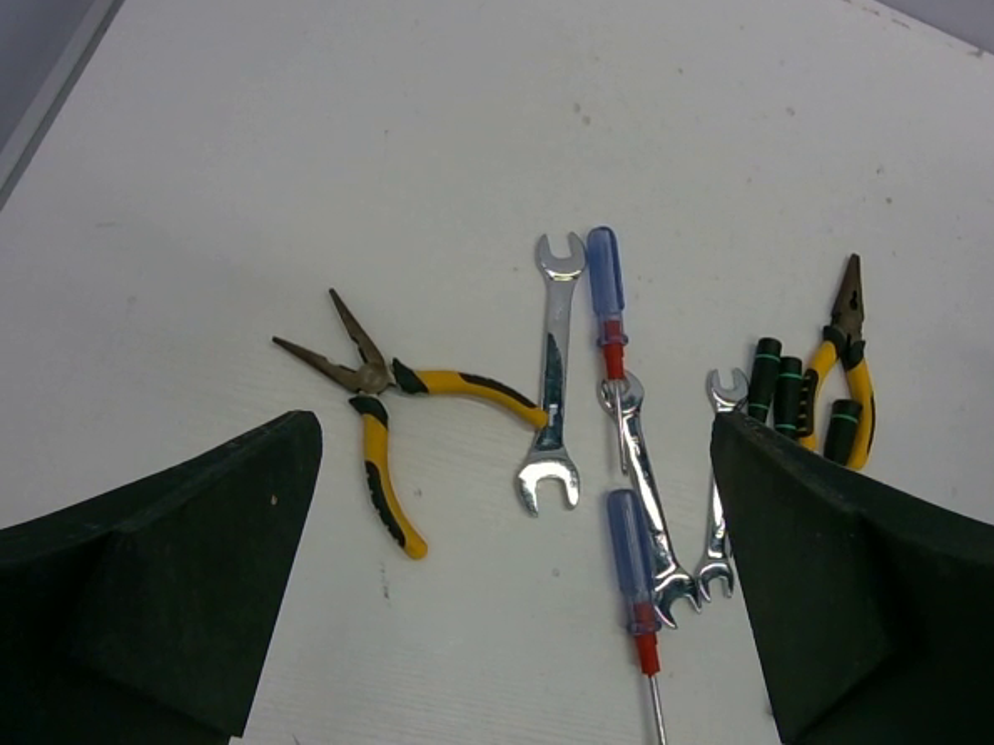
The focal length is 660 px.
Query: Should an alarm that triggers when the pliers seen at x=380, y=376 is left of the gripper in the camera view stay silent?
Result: No.
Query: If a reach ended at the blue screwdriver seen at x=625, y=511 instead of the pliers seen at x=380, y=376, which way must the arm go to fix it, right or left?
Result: Left.
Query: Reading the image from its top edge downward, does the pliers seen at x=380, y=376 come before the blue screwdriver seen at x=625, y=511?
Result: Yes.
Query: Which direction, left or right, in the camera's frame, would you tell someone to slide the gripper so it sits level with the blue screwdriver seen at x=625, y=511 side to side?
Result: Right.
